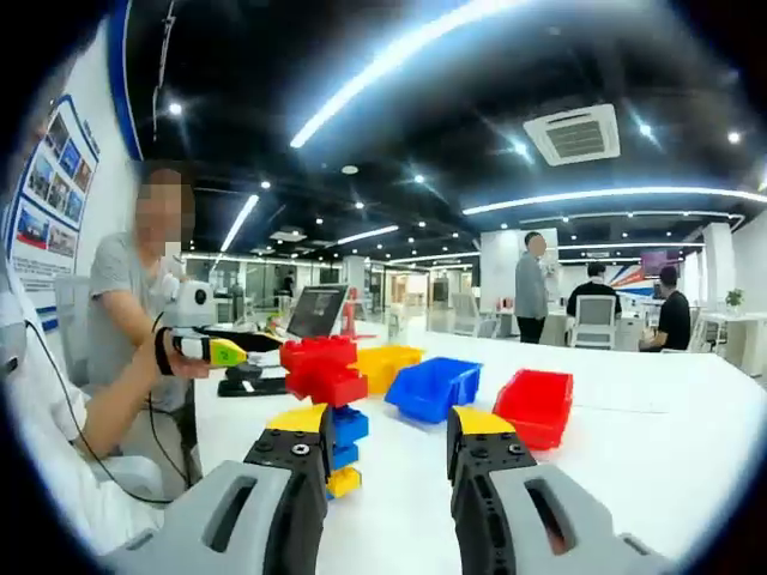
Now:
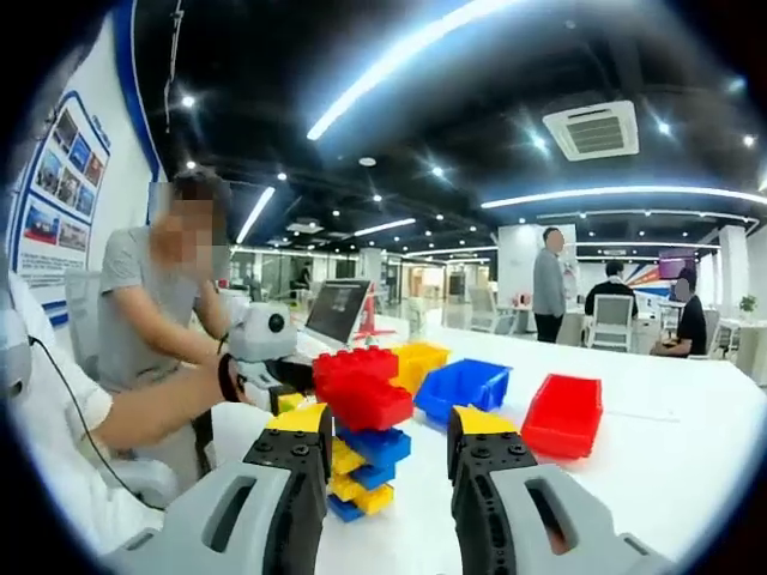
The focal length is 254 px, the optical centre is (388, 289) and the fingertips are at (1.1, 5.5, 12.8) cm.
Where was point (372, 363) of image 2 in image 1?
[332, 349]
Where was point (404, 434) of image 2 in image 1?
[361, 414]
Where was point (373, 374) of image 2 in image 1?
[333, 358]
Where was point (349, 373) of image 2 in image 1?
[311, 356]
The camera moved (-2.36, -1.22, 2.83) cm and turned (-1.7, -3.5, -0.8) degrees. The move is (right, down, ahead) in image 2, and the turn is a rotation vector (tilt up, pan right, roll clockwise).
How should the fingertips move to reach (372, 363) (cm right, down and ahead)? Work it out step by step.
In image 1: (332, 349)
Lens distortion: too large to triangulate
Estimated depth: about 18.6 cm
Right of the camera: about -1.2 cm
Down from the camera: about 5.6 cm
From the fingertips = (right, down, depth) - fingertips = (-1.2, 5.6, 18.6) - (1.1, 5.5, 12.8) = (-2.3, 0.1, 5.8) cm
Between the fingers? no
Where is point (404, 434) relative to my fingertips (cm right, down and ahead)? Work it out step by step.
In image 1: (361, 414)
Lens distortion: too large to triangulate
Estimated depth: about 17.1 cm
Right of the camera: about 1.2 cm
Down from the camera: about 11.1 cm
From the fingertips = (right, down, depth) - fingertips = (1.2, 11.1, 17.1) - (1.1, 5.5, 12.8) = (0.1, 5.6, 4.3) cm
Between the fingers? no
